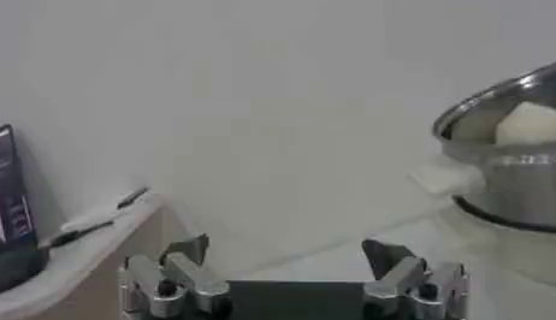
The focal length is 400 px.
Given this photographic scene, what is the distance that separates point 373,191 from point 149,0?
540 millimetres

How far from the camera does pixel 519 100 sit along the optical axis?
0.48 metres

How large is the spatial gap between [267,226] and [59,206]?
1.469 ft

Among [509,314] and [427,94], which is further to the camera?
[427,94]

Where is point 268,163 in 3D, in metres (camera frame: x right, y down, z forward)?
(-0.018, 0.005, 0.751)

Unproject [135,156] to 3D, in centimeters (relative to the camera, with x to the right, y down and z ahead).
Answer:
(-28.5, -0.6, 78.5)

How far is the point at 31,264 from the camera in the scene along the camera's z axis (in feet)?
1.87

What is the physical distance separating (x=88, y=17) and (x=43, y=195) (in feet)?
1.26

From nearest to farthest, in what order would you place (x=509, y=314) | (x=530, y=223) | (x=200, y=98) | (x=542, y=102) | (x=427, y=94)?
(x=530, y=223) < (x=509, y=314) < (x=542, y=102) < (x=427, y=94) < (x=200, y=98)

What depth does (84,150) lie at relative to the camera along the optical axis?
2.615 feet

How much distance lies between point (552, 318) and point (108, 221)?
24.76 inches

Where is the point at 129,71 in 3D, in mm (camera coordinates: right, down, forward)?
(-286, -170, 747)

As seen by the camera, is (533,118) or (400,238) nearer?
(533,118)

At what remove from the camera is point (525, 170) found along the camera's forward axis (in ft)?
0.99

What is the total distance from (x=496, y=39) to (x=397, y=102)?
0.594 ft

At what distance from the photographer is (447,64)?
26.07 inches

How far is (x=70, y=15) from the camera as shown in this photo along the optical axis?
2.418ft

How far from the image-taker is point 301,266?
2.447 ft

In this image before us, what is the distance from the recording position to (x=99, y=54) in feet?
2.45

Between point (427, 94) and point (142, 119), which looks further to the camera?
point (142, 119)

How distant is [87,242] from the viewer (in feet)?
2.09

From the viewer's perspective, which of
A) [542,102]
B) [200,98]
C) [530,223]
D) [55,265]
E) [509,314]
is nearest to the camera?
[530,223]

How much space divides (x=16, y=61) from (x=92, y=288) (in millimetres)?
499
